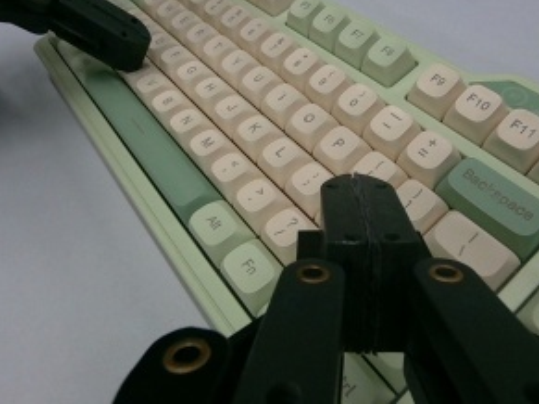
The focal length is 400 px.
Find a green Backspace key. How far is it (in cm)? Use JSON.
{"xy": [495, 204], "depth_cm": 12.9}
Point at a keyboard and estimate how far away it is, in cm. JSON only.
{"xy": [232, 126], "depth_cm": 17.5}
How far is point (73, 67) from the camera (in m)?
0.22
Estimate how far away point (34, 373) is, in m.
0.15
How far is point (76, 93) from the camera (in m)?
0.21
